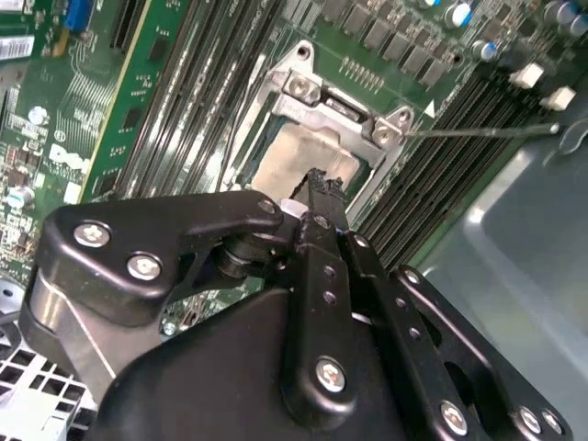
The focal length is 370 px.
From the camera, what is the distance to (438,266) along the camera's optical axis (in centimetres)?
20.4

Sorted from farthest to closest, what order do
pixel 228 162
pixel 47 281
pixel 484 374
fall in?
pixel 228 162, pixel 484 374, pixel 47 281

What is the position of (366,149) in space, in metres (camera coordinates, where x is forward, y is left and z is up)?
(0.173, -0.035, 0.033)

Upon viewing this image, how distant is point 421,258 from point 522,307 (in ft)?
0.221

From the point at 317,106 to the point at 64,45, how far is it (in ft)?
0.353

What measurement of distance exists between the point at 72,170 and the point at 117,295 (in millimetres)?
145

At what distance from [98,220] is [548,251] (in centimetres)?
16.8

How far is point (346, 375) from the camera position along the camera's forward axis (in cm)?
6.4

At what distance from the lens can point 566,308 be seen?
0.136 m

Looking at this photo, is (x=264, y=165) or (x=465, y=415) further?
(x=264, y=165)

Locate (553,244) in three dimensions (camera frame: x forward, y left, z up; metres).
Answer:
(0.152, -0.110, -0.011)

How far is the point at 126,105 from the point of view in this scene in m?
0.141

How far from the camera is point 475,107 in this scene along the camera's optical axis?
17.1 cm

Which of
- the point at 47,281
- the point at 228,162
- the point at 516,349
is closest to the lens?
the point at 47,281

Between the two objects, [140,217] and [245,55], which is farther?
[245,55]

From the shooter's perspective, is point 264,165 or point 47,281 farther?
point 264,165

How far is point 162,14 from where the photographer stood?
129mm

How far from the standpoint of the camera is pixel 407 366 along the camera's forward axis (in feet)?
0.242

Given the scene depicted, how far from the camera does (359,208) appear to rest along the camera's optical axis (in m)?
0.194

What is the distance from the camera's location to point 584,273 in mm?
136

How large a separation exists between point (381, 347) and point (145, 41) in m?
0.126

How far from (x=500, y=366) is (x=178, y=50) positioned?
161mm

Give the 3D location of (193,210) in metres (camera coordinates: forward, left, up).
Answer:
(0.093, 0.025, 0.002)
